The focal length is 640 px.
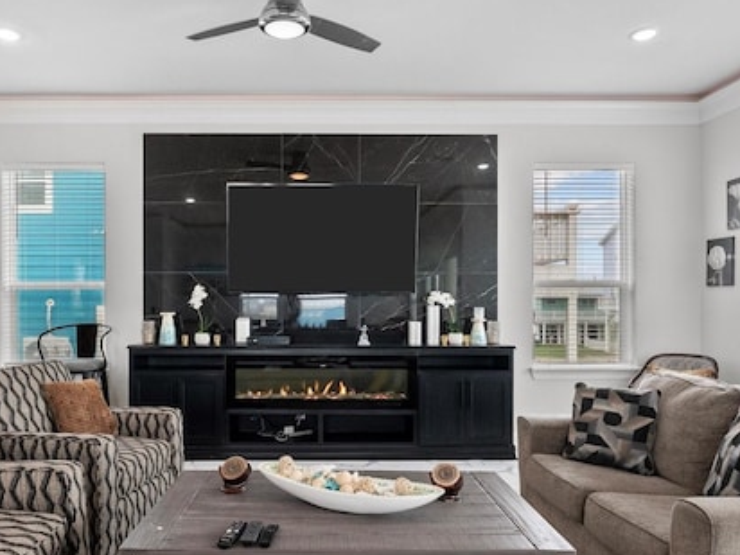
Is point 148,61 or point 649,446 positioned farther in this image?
point 148,61

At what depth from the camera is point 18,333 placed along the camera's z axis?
508 cm

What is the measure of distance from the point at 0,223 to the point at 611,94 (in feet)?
16.7

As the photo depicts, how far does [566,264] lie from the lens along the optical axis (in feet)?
18.1

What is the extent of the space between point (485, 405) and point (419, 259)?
4.21ft

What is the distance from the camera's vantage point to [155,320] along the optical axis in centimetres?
509

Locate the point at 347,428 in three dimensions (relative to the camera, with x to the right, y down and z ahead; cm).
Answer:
(-19, 123, 513)

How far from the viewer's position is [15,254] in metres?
5.08

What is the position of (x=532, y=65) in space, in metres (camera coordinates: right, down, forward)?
(1.11, -1.47, 4.65)

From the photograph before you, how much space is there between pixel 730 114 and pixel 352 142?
9.48 ft

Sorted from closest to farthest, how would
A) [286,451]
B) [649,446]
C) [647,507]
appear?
1. [647,507]
2. [649,446]
3. [286,451]

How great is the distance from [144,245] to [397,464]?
270cm

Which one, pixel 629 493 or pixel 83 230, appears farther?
pixel 83 230

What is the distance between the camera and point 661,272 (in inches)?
219

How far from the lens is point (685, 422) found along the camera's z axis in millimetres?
2870

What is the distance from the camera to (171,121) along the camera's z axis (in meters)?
5.18

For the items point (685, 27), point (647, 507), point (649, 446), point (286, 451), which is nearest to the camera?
point (647, 507)

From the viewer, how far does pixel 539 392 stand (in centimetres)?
542

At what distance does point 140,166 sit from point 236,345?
5.57 feet

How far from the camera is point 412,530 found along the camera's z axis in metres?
1.96

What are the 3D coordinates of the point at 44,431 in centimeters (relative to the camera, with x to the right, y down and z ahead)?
(-161, 76, 299)

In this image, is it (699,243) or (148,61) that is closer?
(148,61)

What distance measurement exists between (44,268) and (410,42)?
342 centimetres
